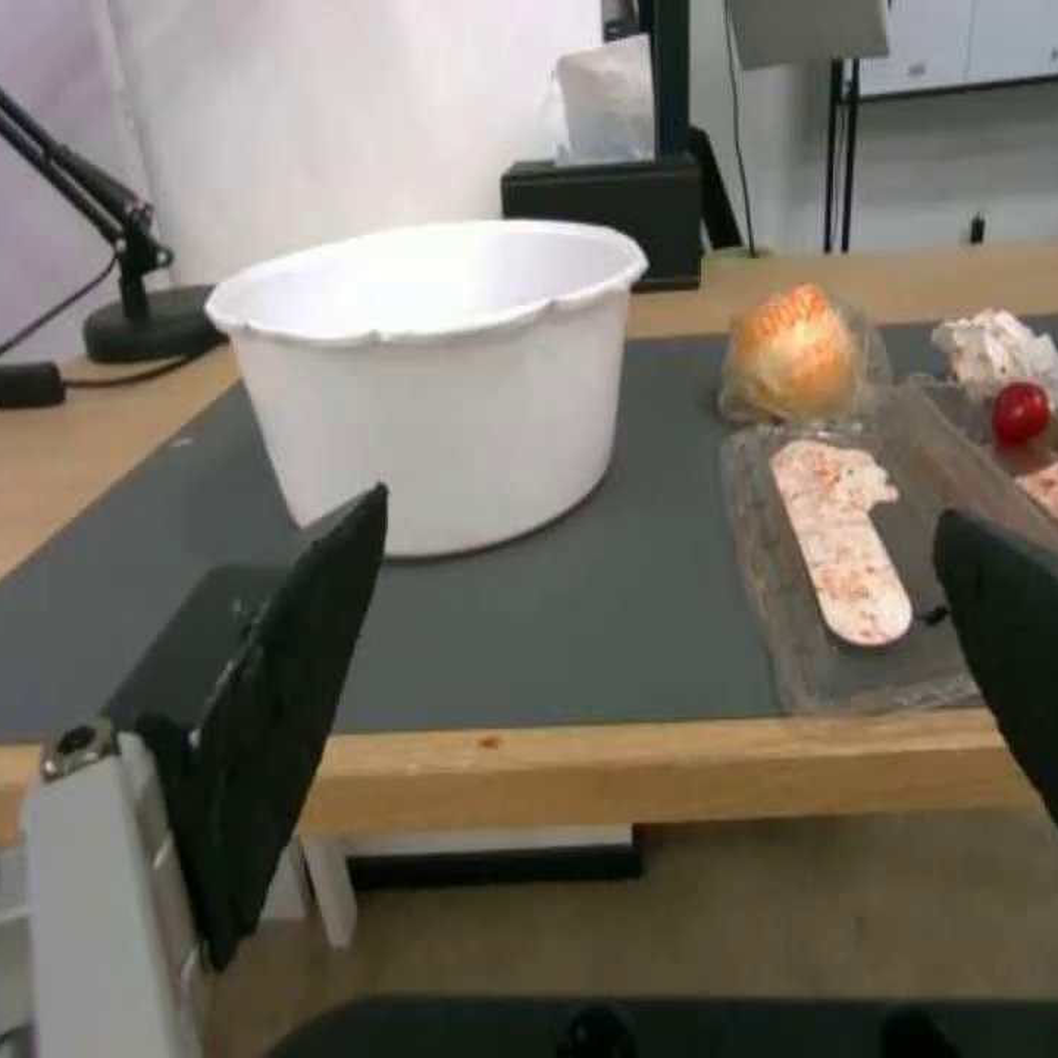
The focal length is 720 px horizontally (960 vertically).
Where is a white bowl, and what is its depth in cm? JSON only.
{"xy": [435, 368], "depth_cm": 30.5}
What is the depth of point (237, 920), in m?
0.082
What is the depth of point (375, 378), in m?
0.306
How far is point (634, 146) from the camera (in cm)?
74.2
